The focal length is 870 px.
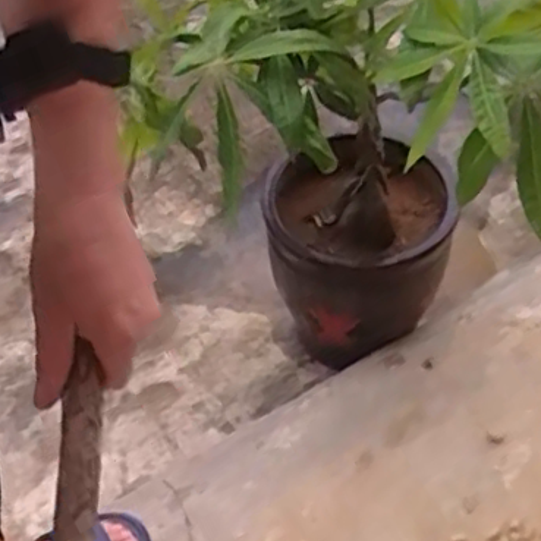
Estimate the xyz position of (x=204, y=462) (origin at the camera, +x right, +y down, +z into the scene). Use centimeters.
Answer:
(-10.6, 30.8, 139.8)

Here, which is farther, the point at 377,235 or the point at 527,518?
the point at 377,235

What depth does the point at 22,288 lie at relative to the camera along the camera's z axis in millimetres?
1815

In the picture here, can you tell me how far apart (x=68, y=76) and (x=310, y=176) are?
106.5cm

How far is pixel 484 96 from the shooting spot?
1024 mm

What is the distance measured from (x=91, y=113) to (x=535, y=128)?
2.322ft

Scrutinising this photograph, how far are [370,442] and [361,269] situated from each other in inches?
12.28

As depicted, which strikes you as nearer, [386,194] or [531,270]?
[386,194]

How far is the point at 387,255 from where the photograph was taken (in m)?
1.476

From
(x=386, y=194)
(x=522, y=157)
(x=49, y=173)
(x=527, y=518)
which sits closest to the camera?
(x=49, y=173)

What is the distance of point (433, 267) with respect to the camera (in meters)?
1.481

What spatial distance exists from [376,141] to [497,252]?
574mm

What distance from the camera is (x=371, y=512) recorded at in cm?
132.8

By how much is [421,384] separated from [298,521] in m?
0.334

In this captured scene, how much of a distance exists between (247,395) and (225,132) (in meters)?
0.613

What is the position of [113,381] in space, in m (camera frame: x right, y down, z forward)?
(-0.096, 0.068, 0.537)

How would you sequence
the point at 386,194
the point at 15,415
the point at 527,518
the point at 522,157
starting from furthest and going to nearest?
the point at 15,415 → the point at 386,194 → the point at 527,518 → the point at 522,157

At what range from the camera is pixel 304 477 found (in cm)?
135.9

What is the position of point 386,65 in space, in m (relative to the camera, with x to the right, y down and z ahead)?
(0.153, -0.272, 1.150)

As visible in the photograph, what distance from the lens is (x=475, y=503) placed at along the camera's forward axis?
4.354ft

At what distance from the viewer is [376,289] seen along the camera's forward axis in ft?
5.082

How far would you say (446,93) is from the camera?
1.053m
